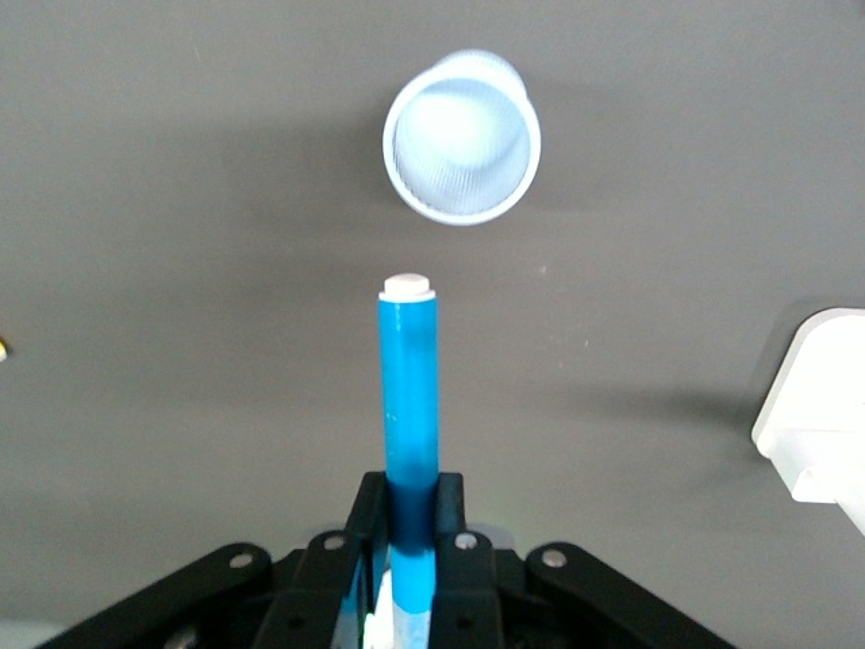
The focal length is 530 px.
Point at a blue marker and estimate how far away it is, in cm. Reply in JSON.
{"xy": [407, 303], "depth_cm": 13.4}
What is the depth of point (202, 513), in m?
0.673
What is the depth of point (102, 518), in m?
0.701
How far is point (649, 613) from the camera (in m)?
0.092
